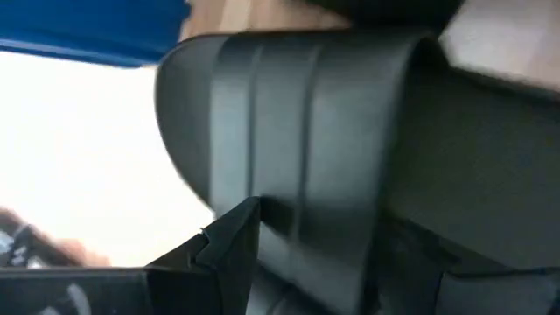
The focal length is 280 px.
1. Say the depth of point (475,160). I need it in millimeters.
120 mm
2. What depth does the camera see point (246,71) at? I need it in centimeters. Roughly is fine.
11 cm
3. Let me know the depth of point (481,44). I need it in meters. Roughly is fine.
0.12 m
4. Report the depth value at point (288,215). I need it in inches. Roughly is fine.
4 in
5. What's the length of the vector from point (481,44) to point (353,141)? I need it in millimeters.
88 mm
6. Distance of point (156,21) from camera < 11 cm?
no
